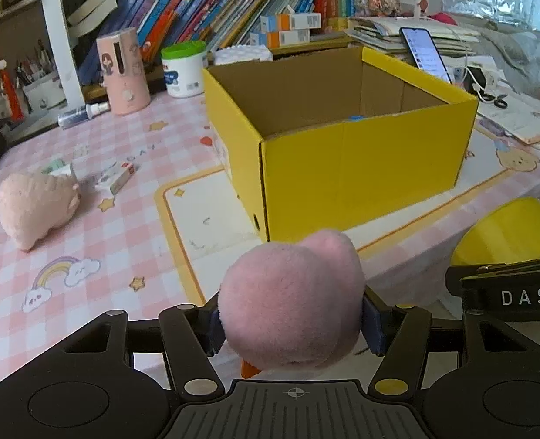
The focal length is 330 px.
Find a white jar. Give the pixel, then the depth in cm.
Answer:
[182, 69], 55.6 cm

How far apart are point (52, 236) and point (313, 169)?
315 millimetres

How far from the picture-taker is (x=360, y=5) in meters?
0.724

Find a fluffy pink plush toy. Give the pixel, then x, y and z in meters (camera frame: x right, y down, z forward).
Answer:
[291,301], at (0.007, 0.026, 0.103)

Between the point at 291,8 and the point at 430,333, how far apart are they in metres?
0.852

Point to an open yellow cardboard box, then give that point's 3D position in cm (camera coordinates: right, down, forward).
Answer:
(357, 156), at (6.9, -5.1, 25.1)

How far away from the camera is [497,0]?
1127mm

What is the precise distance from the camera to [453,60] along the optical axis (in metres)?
0.582

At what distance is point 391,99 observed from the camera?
399 mm

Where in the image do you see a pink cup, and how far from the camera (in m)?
(122, 75), 0.519 m

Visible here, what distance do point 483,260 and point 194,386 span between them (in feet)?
0.541

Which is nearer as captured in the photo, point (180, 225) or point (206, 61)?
point (180, 225)

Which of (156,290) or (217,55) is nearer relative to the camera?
(156,290)

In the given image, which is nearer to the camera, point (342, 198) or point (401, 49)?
point (342, 198)

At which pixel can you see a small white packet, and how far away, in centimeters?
[116,178], 38.0 centimeters

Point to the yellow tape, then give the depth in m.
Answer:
(509, 231), 0.147 m

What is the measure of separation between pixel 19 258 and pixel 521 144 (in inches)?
30.00

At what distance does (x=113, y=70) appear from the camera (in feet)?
1.670

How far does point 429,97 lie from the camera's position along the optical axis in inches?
13.02

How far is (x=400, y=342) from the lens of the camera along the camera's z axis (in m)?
0.077

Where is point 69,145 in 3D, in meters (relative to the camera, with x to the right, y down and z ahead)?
(-0.369, -0.132, 0.506)

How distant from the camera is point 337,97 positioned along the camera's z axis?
17.71 inches

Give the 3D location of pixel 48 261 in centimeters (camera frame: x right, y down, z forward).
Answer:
(-24.8, 4.7, 30.3)
